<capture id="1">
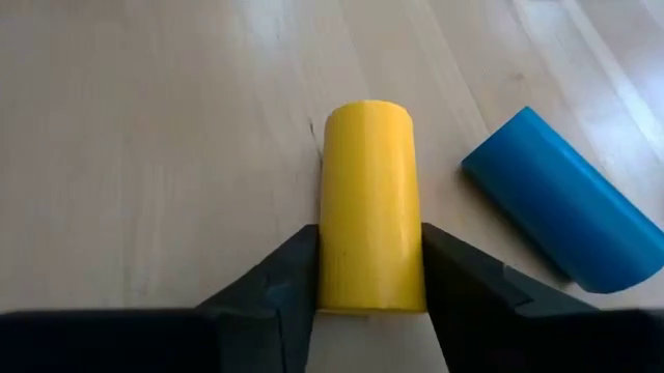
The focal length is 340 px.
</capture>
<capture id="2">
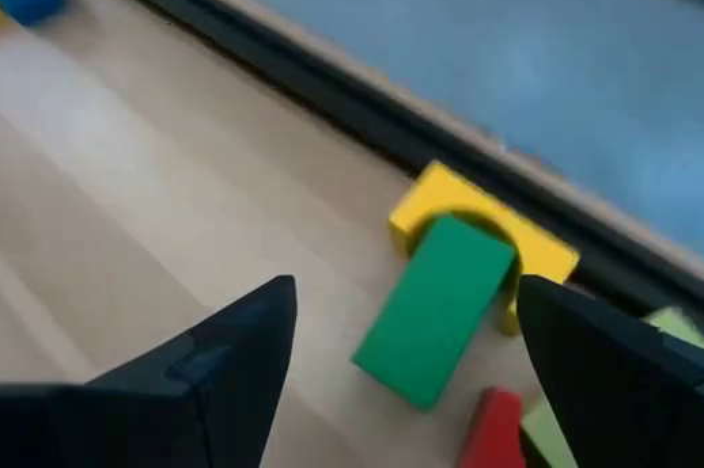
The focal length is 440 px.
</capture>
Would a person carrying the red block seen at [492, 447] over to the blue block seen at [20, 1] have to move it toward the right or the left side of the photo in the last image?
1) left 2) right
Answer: 1
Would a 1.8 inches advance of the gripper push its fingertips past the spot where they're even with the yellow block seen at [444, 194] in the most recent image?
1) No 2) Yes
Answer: 1
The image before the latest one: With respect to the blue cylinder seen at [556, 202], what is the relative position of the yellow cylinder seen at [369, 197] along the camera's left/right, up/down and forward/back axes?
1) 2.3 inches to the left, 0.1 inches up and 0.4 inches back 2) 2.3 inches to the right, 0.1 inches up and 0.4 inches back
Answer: 1
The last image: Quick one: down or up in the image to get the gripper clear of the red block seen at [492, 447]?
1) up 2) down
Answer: 1
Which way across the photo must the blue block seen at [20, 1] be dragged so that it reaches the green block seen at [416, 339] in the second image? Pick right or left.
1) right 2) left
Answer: 1
